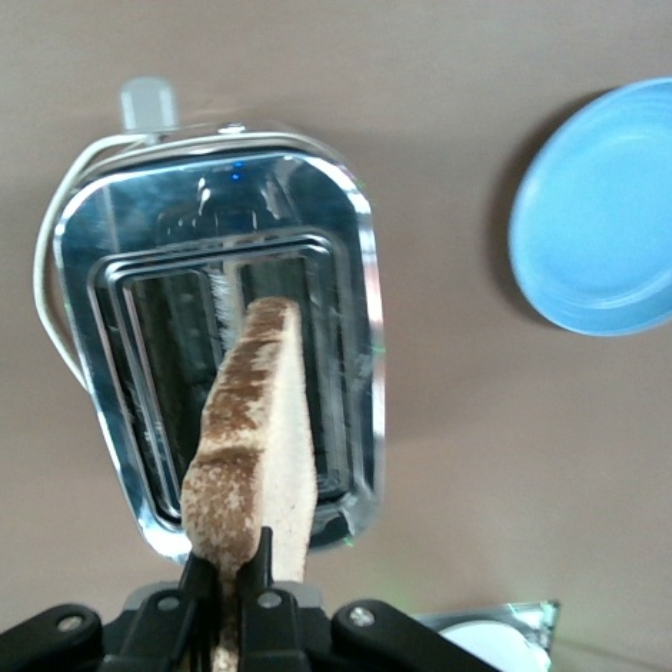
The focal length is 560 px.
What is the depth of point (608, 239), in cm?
45.0
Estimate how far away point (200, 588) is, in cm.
12.7
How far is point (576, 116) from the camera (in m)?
0.396
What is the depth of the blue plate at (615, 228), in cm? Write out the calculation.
True span ≈ 19.7 cm
Edges: (615, 90), (615, 335)
Apparent span = 335 − 90 = 245 px
Distance = focal length × true span / apparent span = 560 × 19.7 / 245 = 45.0 cm
